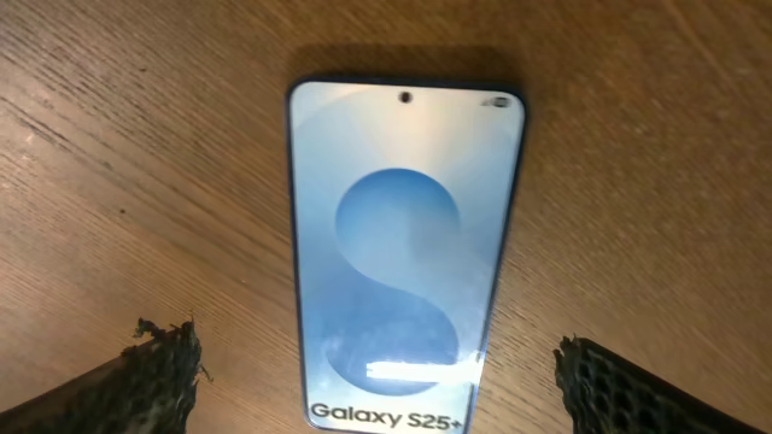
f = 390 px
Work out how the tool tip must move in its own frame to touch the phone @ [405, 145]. right: 0.7 centimeters, up: 3.7 centimeters, forward: 5.4 centimeters
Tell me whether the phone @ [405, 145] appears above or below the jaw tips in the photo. above
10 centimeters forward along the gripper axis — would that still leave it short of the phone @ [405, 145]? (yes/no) no
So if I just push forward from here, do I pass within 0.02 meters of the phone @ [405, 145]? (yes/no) no
